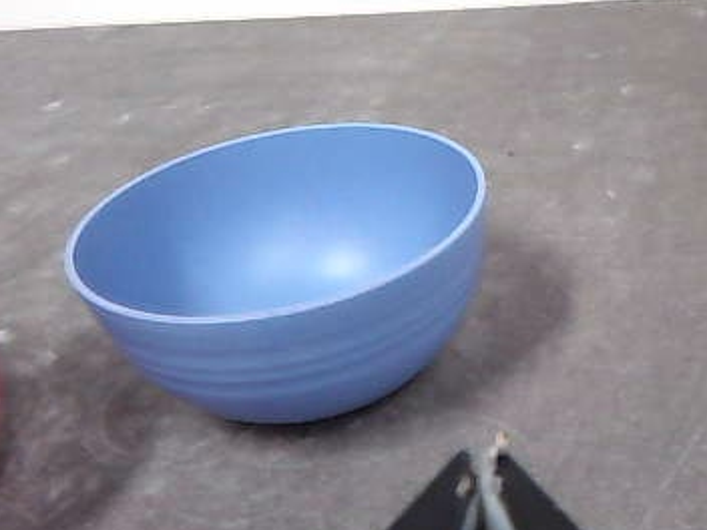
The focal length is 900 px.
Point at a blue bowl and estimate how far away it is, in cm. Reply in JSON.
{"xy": [280, 276], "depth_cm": 38.6}
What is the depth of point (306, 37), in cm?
74.6
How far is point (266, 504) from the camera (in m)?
0.30
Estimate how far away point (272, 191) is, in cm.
38.5
